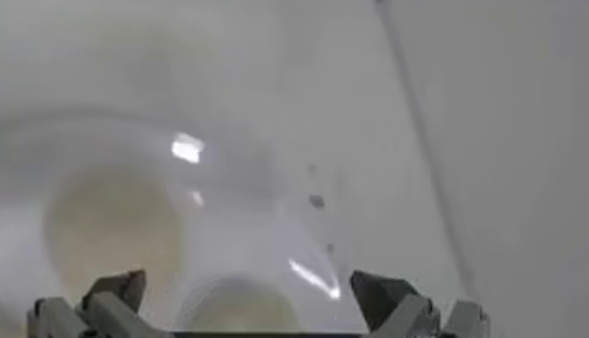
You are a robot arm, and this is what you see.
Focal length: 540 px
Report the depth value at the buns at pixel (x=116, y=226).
12.7 inches
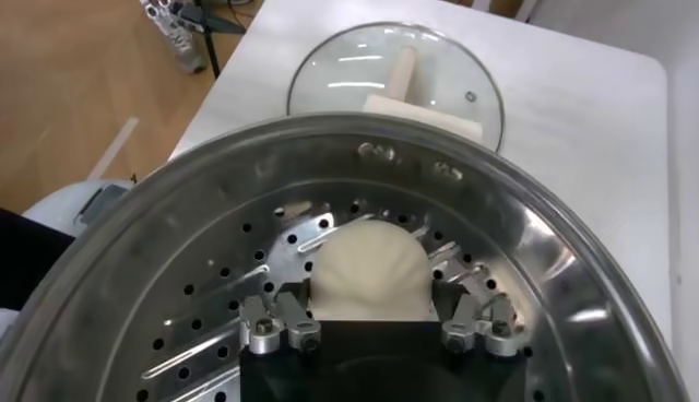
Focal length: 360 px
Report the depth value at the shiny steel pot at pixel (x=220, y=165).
7.9 inches
